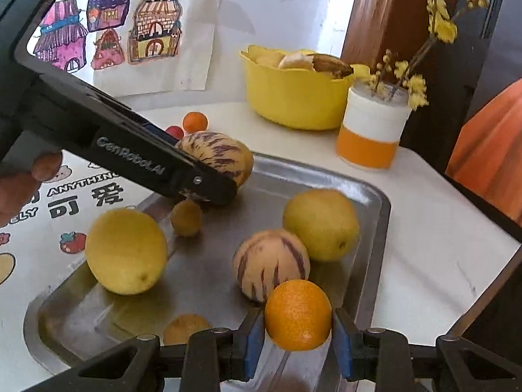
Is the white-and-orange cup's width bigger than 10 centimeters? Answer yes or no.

No

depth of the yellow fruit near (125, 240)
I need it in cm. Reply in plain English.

Close to 18.6 centimeters.

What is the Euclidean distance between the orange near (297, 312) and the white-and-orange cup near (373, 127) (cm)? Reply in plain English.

They're about 31.2 centimeters apart.

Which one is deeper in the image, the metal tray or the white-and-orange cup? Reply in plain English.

The white-and-orange cup.

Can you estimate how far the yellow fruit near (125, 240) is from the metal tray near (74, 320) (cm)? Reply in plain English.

Estimated: 6.7 centimeters.

